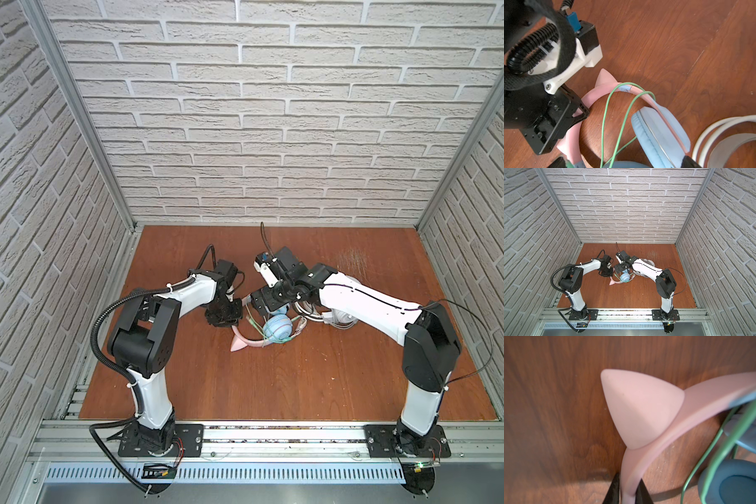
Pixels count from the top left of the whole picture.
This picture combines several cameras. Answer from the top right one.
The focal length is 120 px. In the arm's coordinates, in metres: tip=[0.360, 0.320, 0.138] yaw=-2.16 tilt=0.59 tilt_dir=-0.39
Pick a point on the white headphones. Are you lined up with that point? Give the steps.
White headphones: pixel (734, 138)
Going straight down, the gripper lands at: (630, 132)
Error right in the image ~ 0.158 m
Error up in the image ~ -0.001 m
Image right, in the arm's axes = (cos(yaw), sin(yaw)) = (cos(-2.16), sin(-2.16)) = (-0.556, -0.831)
Image up, in the arm's axes = (-sin(yaw), cos(yaw)) = (0.831, -0.556)
Move = error right * image right + error up * image up = 0.158 * (-0.556, -0.831) + (-0.001) * (0.831, -0.556) = (-0.089, -0.131) m
Goal = tip + move = (0.360, 0.320) + (-0.089, -0.131) = (0.271, 0.189) m
Distance to move = sqrt((-0.089)**2 + (-0.131)**2) = 0.158 m
Lined up (within 0.02 m)? 0.158 >= 0.02, so no
